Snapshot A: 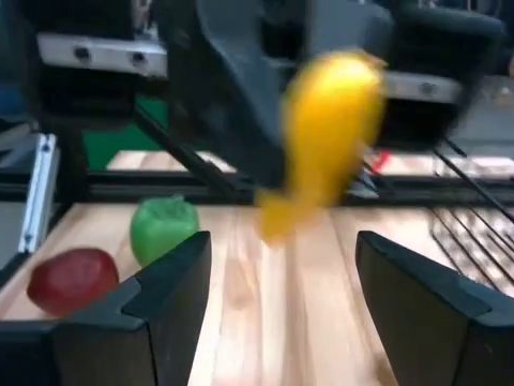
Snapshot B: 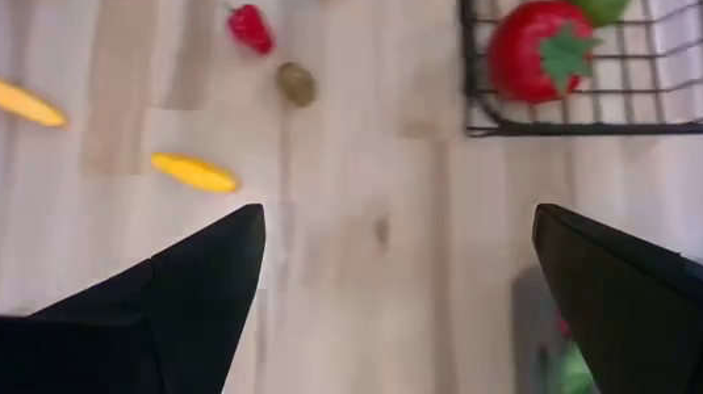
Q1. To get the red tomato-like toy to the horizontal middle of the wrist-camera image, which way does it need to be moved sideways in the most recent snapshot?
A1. left

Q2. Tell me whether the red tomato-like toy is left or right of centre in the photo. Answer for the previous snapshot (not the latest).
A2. left

